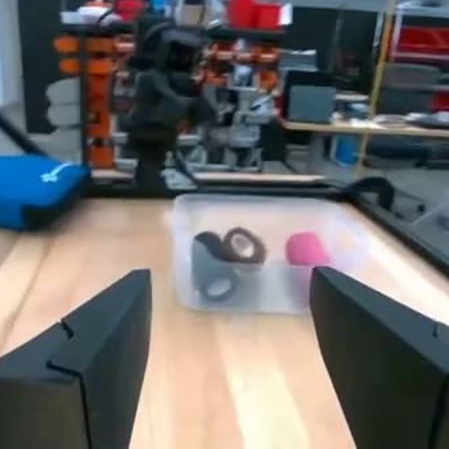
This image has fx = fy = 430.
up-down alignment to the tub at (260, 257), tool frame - down: 5.3 in
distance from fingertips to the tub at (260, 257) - 12.4 in
